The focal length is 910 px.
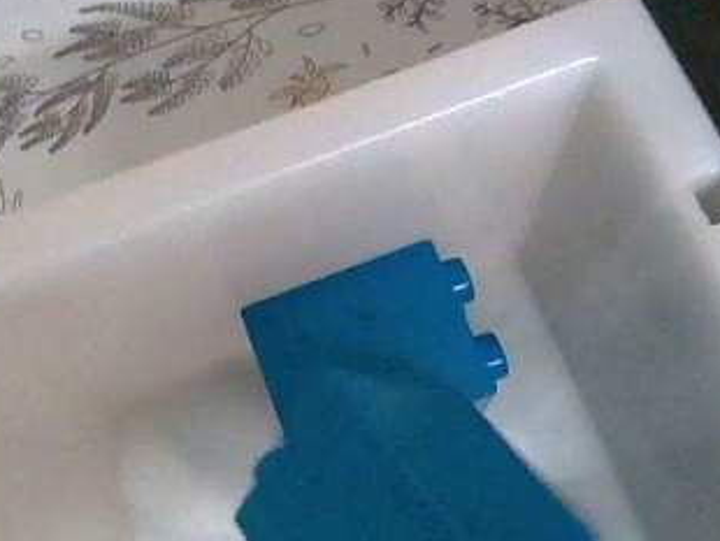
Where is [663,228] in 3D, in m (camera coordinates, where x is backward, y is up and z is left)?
(-0.134, 0.006, -0.044)

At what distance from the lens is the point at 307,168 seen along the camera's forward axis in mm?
133

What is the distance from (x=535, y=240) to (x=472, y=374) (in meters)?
0.034

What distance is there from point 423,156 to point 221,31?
0.103 metres

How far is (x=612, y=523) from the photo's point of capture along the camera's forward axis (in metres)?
0.183

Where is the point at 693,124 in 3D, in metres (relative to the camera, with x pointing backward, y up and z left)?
(-0.129, 0.020, -0.046)

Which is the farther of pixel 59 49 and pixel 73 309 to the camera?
pixel 59 49

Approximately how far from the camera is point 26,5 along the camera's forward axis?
230 millimetres

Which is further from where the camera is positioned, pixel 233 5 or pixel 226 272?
pixel 233 5

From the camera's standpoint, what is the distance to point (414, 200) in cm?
15.6

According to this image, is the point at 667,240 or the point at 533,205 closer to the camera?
the point at 667,240

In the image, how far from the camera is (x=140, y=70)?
22.3 cm

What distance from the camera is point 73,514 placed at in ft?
0.489

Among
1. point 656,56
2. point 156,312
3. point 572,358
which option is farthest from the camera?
point 572,358

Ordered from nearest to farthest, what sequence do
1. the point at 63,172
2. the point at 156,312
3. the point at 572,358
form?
1. the point at 156,312
2. the point at 572,358
3. the point at 63,172

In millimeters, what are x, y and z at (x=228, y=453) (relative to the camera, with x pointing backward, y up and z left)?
(-189, -39, 28)

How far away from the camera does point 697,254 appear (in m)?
0.127

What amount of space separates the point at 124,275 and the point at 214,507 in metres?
0.069

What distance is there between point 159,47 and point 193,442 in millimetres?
100

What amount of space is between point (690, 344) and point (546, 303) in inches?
2.07

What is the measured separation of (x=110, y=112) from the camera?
22.0cm

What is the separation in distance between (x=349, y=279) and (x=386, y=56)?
7.7 centimetres

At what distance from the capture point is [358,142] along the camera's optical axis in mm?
133
